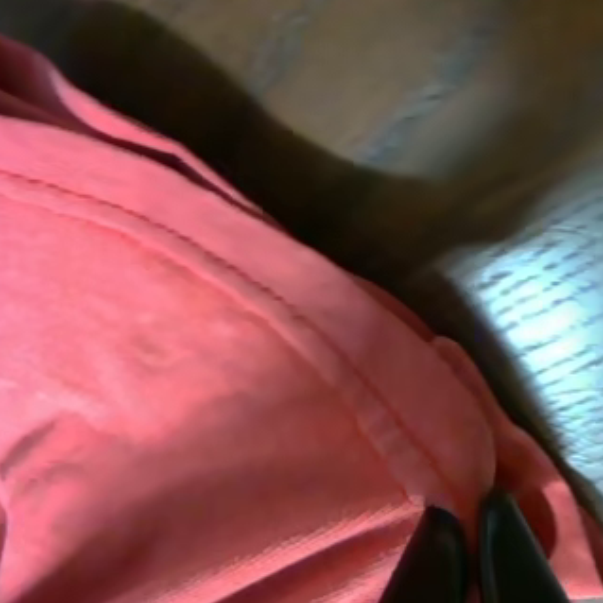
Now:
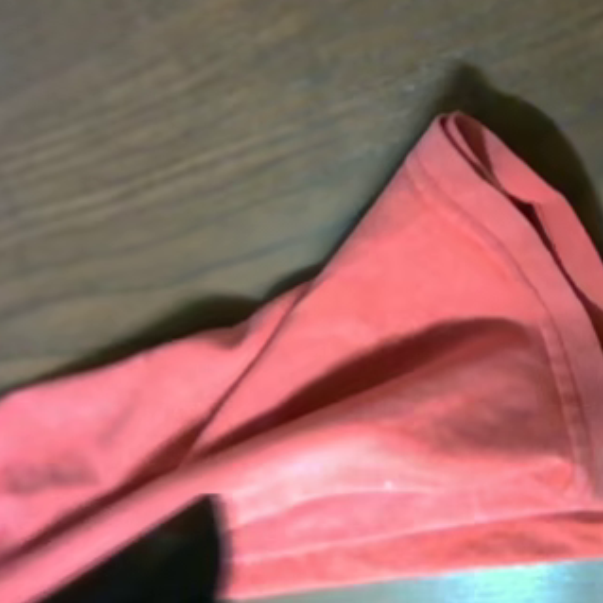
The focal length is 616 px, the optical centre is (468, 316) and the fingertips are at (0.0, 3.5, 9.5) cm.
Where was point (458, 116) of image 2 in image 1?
out of view
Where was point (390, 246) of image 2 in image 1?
[10, 268]
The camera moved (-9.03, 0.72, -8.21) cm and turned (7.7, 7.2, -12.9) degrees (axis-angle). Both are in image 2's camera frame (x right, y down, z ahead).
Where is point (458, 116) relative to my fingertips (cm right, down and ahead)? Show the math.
In image 1: out of view, so can't triangulate
Estimated depth ≈ 19.1 cm
Right of the camera = (x - centre x) * depth / focal length = (458 - 468) * 19.1 / 616 = -0.3 cm
Down from the camera = (y - centre y) * depth / focal length = (116 - 316) * 19.1 / 616 = -6.2 cm
From the fingertips = (right, down, depth) - fingertips = (-0.3, -6.2, 19.1) - (0.0, 3.5, 9.5) = (-0.3, -9.7, 9.6) cm
If I closed now, would that point be between the fingertips? no
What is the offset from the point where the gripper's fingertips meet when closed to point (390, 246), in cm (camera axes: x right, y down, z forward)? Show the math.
In image 1: (10, 268)
Lens distortion: small
Without the rotation = (10, 268) rotated by (-7.7, -7.2, 12.9) degrees = (-99, 230)
Disparity in x = -99 - 390 = -489 px
Pixels from centre = -99 - 468 = -567 px
Depth = (focal length * move right - pixels from centre * move ahead) / disparity = (616 * (-9.03) - (-567) * (-8.21)) / (-489) = (-5562.48 - 4655.07) / (-489) = -10217.55 / (-489) = 20.9 cm
Right of the camera = (x - centre x) * depth / focal length = (390 - 468) * 20.9 / 616 = -2.6 cm
Down from the camera = (y - centre y) * depth / focal length = (246 - 316) * 20.9 / 616 = -2.4 cm
From the fingertips = (right, down, depth) - fingertips = (-2.6, -2.4, 20.9) - (0.0, 3.5, 9.5) = (-2.6, -5.9, 11.4) cm
If I closed now, would that point be between the fingertips? no
